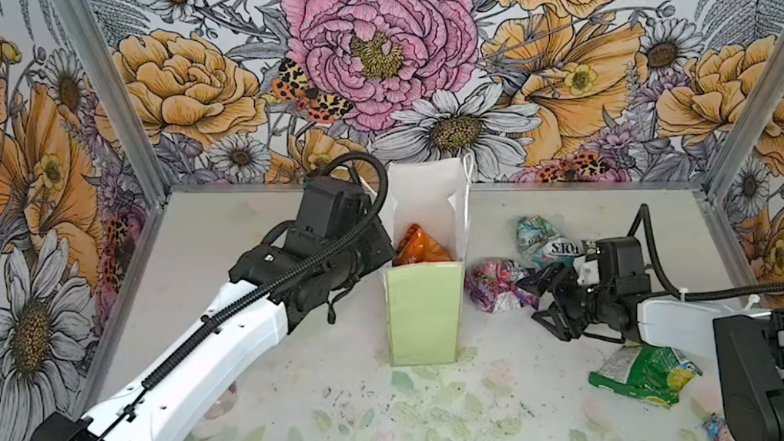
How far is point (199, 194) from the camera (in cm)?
125.3
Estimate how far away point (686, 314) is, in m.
0.650
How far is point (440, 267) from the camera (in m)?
0.775
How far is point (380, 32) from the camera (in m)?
1.007
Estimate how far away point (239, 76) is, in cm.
107.1
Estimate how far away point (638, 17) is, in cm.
98.7
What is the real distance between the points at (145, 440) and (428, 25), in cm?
80.0
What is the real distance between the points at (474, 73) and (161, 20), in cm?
54.6
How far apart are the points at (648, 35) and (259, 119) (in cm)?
72.8
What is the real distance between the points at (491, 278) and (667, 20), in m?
0.533
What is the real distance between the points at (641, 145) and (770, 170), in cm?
23.6
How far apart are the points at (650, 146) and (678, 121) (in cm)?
7.4
